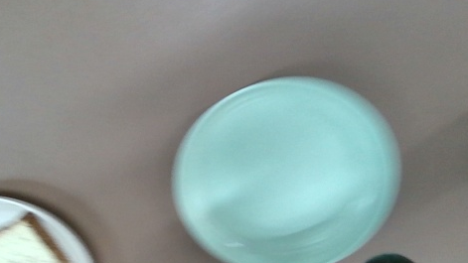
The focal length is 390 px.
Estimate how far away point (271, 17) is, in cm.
31.7
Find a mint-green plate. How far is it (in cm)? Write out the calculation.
Position in the image: (287, 170)
Edges: (173, 175), (399, 175)
Apparent size = 399 - 173 = 226 px
True size ≈ 21.7 cm
Distance = focal length * true size / apparent size = 390 * 21.7 / 226 = 37.4 cm
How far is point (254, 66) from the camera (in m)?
0.335
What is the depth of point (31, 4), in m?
0.327
